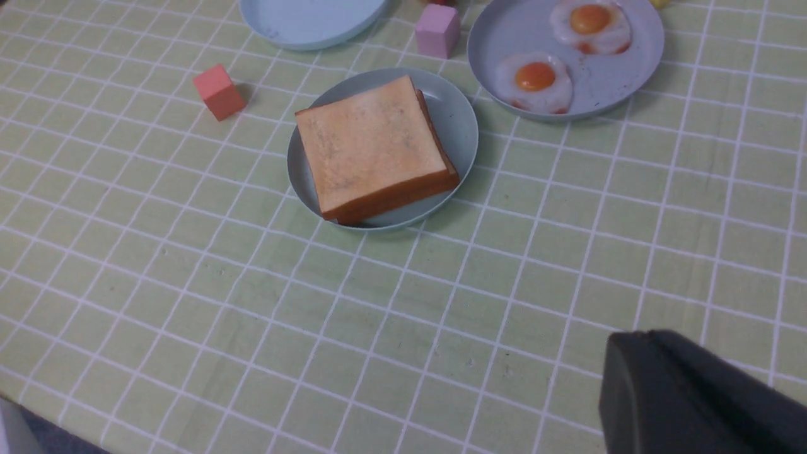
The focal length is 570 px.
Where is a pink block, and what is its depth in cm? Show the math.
Pixel: (438, 24)
Endpoints: (415, 27), (459, 34)
Apparent span = √((459 − 415)² + (34 − 27)²) = 45 px
Actual span ≈ 4.7 cm
Depth = focal length × actual span / apparent span = 570 × 4.7 / 45 = 59.5 cm
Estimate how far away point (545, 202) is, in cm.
50.3
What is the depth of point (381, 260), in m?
0.509
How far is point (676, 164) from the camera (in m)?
0.494
